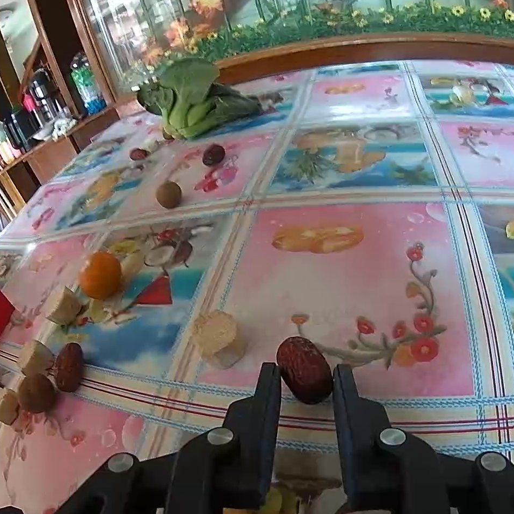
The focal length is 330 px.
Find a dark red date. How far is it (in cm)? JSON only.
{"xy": [305, 370], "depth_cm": 11.8}
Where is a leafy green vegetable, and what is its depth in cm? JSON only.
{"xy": [194, 102], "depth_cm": 33.5}
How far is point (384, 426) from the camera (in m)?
0.084
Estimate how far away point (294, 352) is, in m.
0.123
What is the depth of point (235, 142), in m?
0.321
